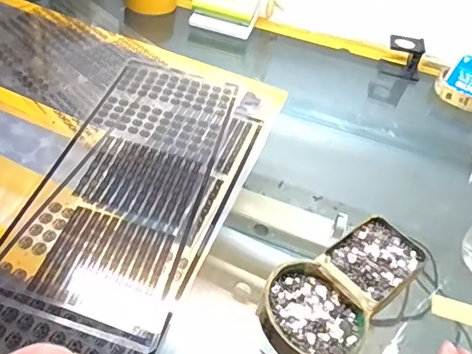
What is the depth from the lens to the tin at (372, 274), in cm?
40.8
